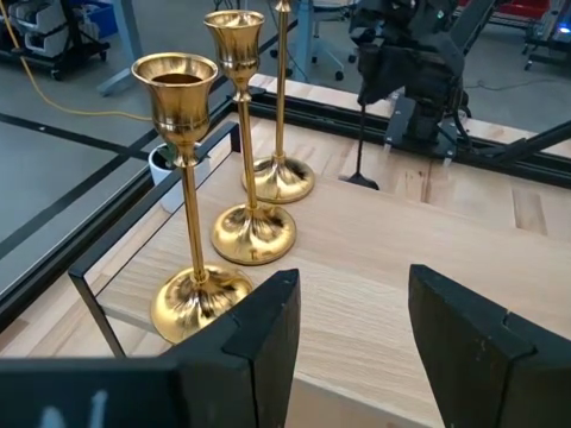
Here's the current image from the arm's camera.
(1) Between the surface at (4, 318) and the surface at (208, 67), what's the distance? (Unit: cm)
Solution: Going straight from the surface at (4, 318) to the surface at (208, 67) covers 39.3cm.
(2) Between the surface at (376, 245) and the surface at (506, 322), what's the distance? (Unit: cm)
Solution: Going straight from the surface at (376, 245) to the surface at (506, 322) covers 24.0cm.
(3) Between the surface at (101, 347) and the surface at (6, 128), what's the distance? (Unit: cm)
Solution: Going straight from the surface at (101, 347) to the surface at (6, 128) covers 237.0cm.
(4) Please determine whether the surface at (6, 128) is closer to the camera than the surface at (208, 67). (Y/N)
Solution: N
